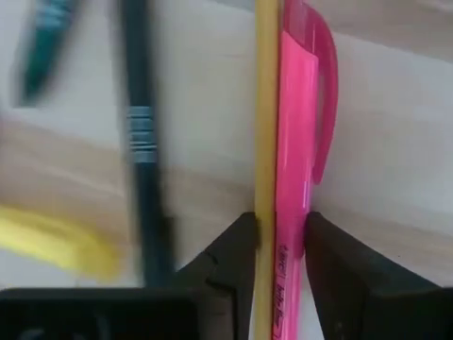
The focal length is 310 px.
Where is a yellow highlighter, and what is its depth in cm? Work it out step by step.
Location: (31, 237)
Edge pixels: (24, 256), (39, 213)
Apparent size = sqrt((39 - 24)^2 + (256 - 213)^2) = 46 px
Actual size: about 1.7 cm
Distance = focal length * actual size / apparent size = 310 * 1.7 / 46 = 11.5 cm
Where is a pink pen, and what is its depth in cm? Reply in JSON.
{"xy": [299, 113], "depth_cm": 8.5}
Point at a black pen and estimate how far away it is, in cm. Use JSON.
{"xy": [144, 142], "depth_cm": 10.2}
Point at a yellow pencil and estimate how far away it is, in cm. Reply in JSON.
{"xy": [266, 105], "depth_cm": 9.0}
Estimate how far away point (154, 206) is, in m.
0.108
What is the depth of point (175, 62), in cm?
9.8
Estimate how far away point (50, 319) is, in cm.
3.6
